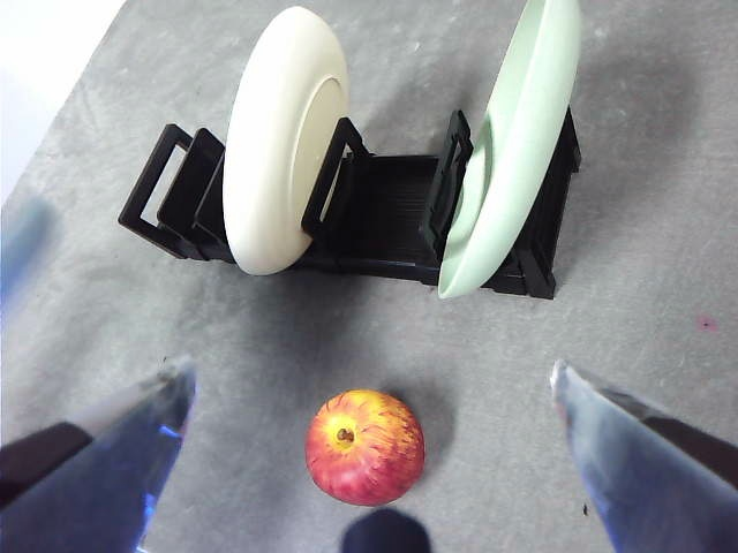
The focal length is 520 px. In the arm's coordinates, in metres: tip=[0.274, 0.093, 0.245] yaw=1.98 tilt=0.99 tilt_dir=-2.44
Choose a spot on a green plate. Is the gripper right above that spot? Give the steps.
Green plate: pixel (513, 138)
Spot straight below the gripper: (530, 507)
Offset right in the picture ≈ 0.041 m (measured parallel to the ground, though from here the point appears left of the landing spot)
Offset up in the picture ≈ 0.124 m
Picture right, in the arm's axes = (cos(yaw), sin(yaw)) = (cos(1.98), sin(1.98)) = (-0.398, 0.917)
Picture up, in the arm's axes = (-sin(yaw), cos(yaw)) = (-0.917, -0.398)
Move = offset right · picture right + offset up · picture up = 0.041 · (-0.398, 0.917) + 0.124 · (-0.917, -0.398) = (-0.130, -0.012) m
New position = tip + move = (0.274, 0.093) + (-0.130, -0.012) = (0.144, 0.081) m
Length of the move = √((-0.130)² + (-0.012)²) = 0.131 m
Lined up (within 0.02 m)? 0.131 ≥ 0.02, so no
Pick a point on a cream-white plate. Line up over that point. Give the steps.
Cream-white plate: pixel (283, 138)
Spot straight below the gripper: (530, 507)
Offset right in the picture ≈ -0.095 m
Offset up in the picture ≈ 0.194 m
Picture right, in the arm's axes = (cos(yaw), sin(yaw)) = (cos(1.98), sin(1.98)) = (-0.398, 0.917)
Picture up, in the arm's axes = (-sin(yaw), cos(yaw)) = (-0.917, -0.398)
Move = offset right · picture right + offset up · picture up = -0.095 · (-0.398, 0.917) + 0.194 · (-0.917, -0.398) = (-0.140, -0.164) m
New position = tip + move = (0.274, 0.093) + (-0.140, -0.164) = (0.134, -0.071) m
Length of the move = √((-0.140)² + (-0.164)²) = 0.216 m
Already lined up (within 0.02 m)? 0.216 ≥ 0.02, so no
